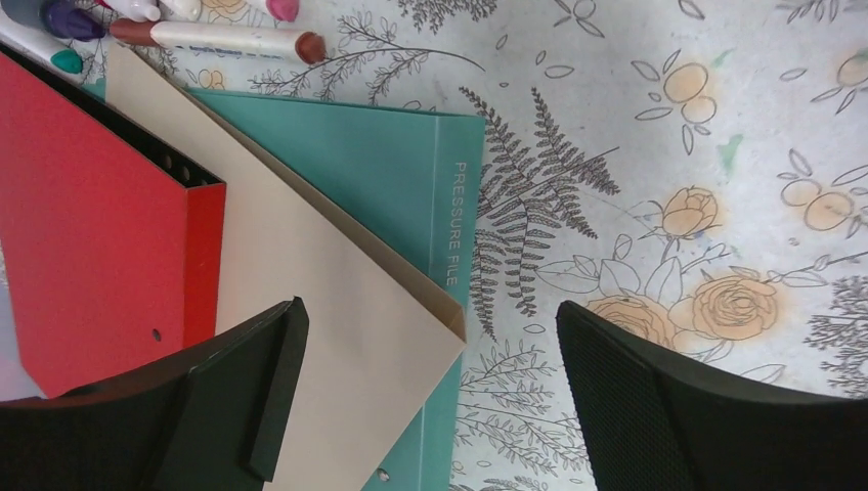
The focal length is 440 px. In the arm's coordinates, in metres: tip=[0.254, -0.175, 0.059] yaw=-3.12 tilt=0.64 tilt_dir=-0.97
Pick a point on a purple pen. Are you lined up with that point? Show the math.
Purple pen: at (74, 23)
Where the gripper would land if lowered straight down: (471, 259)
Error right in the picture ≈ -0.210 m
Error up in the picture ≈ 0.101 m
Picture right, in the arm's axes = (cos(yaw), sin(yaw)) = (cos(-3.12), sin(-3.12)) = (-1.000, -0.022)
Picture up, in the arm's axes = (-sin(yaw), cos(yaw)) = (0.022, -1.000)
Move = error right * picture right + error up * picture up = -0.210 * (-1.000, -0.022) + 0.101 * (0.022, -1.000) = (0.212, -0.096) m
Target = tip + move = (0.254, -0.175) + (0.212, -0.096) = (0.466, -0.271) m
Distance to move = sqrt(0.212^2 + (-0.096)^2) = 0.233 m
Lined up (within 0.02 m)? 0.233 >= 0.02, so no
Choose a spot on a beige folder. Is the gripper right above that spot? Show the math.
Beige folder: at (299, 251)
Where the gripper would land if lowered straight down: (471, 259)
Error right in the picture ≈ -0.075 m
Error up in the picture ≈ 0.001 m
Picture right, in the arm's axes = (cos(yaw), sin(yaw)) = (cos(-3.12), sin(-3.12)) = (-1.000, -0.022)
Picture up, in the arm's axes = (-sin(yaw), cos(yaw)) = (0.022, -1.000)
Move = error right * picture right + error up * picture up = -0.075 * (-1.000, -0.022) + 0.001 * (0.022, -1.000) = (0.075, 0.001) m
Target = tip + move = (0.254, -0.175) + (0.075, 0.001) = (0.329, -0.174) m
Distance to move = sqrt(0.075^2 + 0.001^2) = 0.075 m
Lined up (within 0.02 m)? 0.075 >= 0.02, so no
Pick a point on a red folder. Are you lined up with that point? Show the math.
Red folder: at (113, 204)
Where the gripper would land if lowered straight down: (471, 259)
Error right in the picture ≈ -0.196 m
Error up in the picture ≈ 0.011 m
Picture right, in the arm's axes = (cos(yaw), sin(yaw)) = (cos(-3.12), sin(-3.12)) = (-1.000, -0.022)
Picture up, in the arm's axes = (-sin(yaw), cos(yaw)) = (0.022, -1.000)
Move = error right * picture right + error up * picture up = -0.196 * (-1.000, -0.022) + 0.011 * (0.022, -1.000) = (0.196, -0.007) m
Target = tip + move = (0.254, -0.175) + (0.196, -0.007) = (0.450, -0.182) m
Distance to move = sqrt(0.196^2 + (-0.007)^2) = 0.196 m
Lined up (within 0.02 m)? 0.196 >= 0.02, so no
